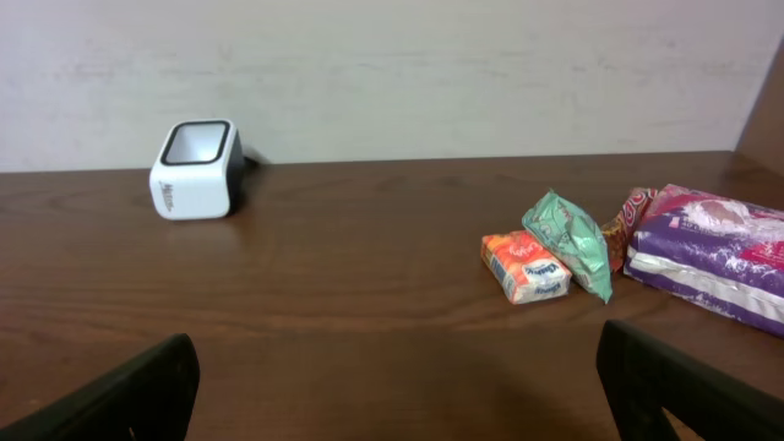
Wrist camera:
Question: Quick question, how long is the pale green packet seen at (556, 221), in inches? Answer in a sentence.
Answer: The object referred to as the pale green packet seen at (556, 221) is roughly 3.9 inches long.

